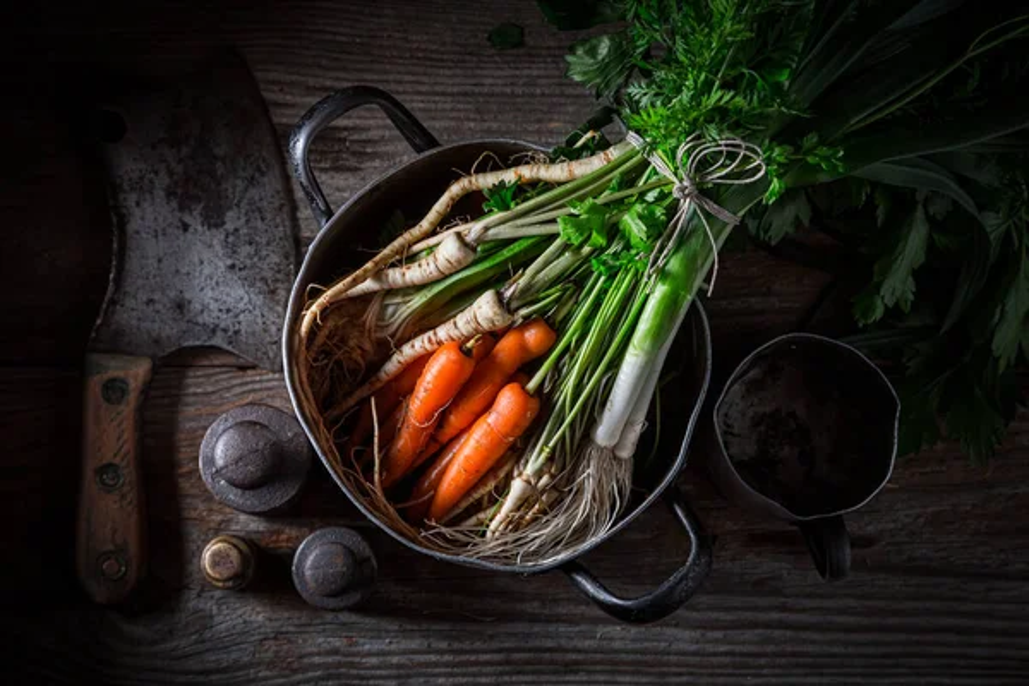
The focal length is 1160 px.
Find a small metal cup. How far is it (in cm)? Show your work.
Position in the image: (806, 439)
Edge pixels: (794, 335), (824, 578)
Span in the image = sqrt((824 - 794)^2 + (578 - 335)^2) = 245 px
Actual span ≈ 15.0 cm
Depth = focal length * actual span / span in the image = 1160 * 15.0 / 245 = 71.0 cm
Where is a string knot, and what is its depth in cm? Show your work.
Position in the image: (690, 180)
Edge pixels: (654, 273), (724, 139)
Span in the image = sqrt((724 - 654)^2 + (273 - 139)^2) = 151 px
Actual span ≈ 7.5 cm
Depth = focal length * actual span / span in the image = 1160 * 7.5 / 151 = 57.6 cm
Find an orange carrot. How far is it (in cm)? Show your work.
Position in the image: (427, 407)
Edge pixels: (385, 486), (460, 343)
Span in the image = sqrt((460 - 385)^2 + (486 - 343)^2) = 161 px
Actual span ≈ 8.7 cm
Depth = focal length * actual span / span in the image = 1160 * 8.7 / 161 = 62.7 cm
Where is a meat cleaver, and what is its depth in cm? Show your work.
Position in the image: (179, 280)
Edge pixels: (96, 599), (230, 54)
Span in the image = sqrt((230 - 96)^2 + (599 - 54)^2) = 561 px
Actual span ≈ 33.3 cm
Depth = focal length * actual span / span in the image = 1160 * 33.3 / 561 = 68.9 cm
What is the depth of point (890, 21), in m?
0.567
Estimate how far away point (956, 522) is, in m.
0.729
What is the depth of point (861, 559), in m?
0.724
